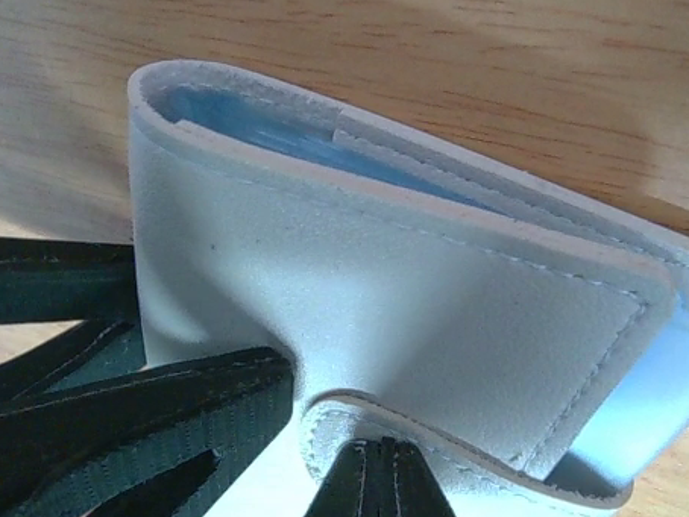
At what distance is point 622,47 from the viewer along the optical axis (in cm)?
6.2

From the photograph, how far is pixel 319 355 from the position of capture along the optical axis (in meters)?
0.09

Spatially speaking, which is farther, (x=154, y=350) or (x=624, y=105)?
(x=154, y=350)

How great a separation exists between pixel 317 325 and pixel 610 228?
0.04 meters

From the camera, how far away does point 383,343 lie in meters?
0.08

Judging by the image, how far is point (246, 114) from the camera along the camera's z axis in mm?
82

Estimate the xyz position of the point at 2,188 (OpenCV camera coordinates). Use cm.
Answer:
(-6.7, -1.4, 11.9)

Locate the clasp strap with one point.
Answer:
(501, 472)

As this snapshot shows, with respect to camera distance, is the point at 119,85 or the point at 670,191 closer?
the point at 670,191

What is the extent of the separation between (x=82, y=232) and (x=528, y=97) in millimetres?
88

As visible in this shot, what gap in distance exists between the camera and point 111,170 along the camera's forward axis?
0.10m

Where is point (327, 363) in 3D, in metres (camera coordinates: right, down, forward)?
(-0.002, 0.015, 0.088)

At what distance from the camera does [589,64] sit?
65mm

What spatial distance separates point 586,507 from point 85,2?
0.10 metres

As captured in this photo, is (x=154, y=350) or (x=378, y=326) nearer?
(x=378, y=326)

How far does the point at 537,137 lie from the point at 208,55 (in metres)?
0.05

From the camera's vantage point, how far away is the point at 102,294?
9.8 centimetres

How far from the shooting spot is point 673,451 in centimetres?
9.3
